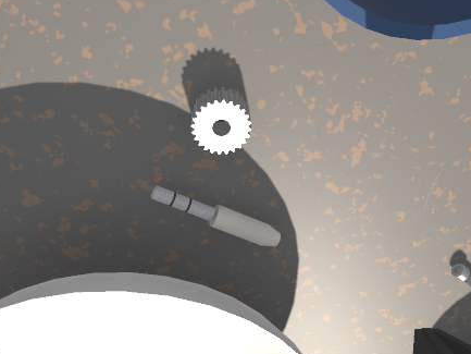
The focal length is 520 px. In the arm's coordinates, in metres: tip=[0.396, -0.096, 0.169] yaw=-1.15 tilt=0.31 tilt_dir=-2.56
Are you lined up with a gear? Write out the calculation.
Gear: at (221, 131)
Spot straight below the gripper: (206, 139)
Error right in the picture ≈ 0.006 m
Error up in the picture ≈ 0.002 m
Picture right, in the arm's axes = (cos(yaw), sin(yaw)) = (cos(-1.15), sin(-1.15)) = (0.408, -0.913)
Picture up, in the arm's axes = (-sin(yaw), cos(yaw)) = (0.913, 0.408)
Move = error right × picture right + error up × picture up = 0.006 × (0.408, -0.913) + 0.002 × (0.913, 0.408) = (0.004, -0.005) m
Goal = tip + move = (0.396, -0.096) + (0.004, -0.005) = (0.400, -0.101) m
Distance to move = √(0.004² + (-0.005)²) = 0.006 m
Lined up (within 0.02 m)? 0.006 < 0.02, so yes
